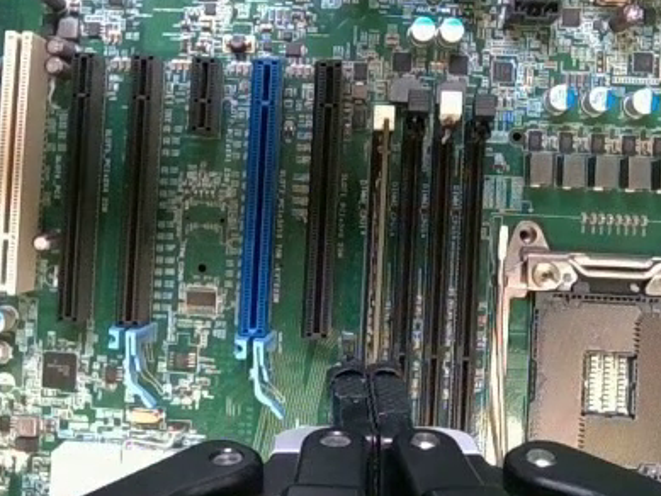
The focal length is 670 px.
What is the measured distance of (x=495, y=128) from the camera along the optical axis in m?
0.220

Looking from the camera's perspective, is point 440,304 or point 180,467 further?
point 440,304

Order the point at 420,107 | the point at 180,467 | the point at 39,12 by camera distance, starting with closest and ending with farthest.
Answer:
the point at 180,467, the point at 420,107, the point at 39,12

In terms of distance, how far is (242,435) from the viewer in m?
0.226

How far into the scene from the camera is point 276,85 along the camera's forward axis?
0.212 meters

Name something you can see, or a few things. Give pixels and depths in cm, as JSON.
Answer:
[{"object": "empty processor socket", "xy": [610, 371], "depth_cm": 22.1}]

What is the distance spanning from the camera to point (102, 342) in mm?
227

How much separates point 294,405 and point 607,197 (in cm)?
12.3

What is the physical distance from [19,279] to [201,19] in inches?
4.12

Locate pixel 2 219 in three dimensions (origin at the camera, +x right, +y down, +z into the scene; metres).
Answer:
(-0.105, -0.009, 0.210)

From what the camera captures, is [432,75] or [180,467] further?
[432,75]

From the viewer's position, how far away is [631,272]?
217 mm

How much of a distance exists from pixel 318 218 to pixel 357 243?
17 millimetres

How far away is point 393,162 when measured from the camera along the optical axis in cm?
21.9

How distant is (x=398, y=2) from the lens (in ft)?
0.721

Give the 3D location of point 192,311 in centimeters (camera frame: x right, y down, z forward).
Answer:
(-4.6, 2.1, 22.5)

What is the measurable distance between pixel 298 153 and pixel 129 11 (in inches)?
3.00

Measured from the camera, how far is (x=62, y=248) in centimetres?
21.6
